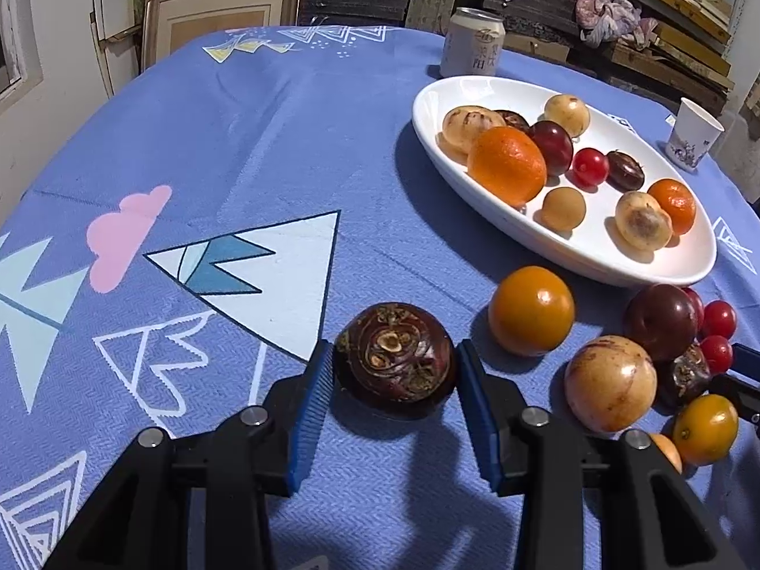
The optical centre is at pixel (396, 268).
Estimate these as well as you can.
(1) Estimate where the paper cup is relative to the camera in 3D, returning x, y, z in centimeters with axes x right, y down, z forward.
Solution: [38.4, -16.9, 32.3]
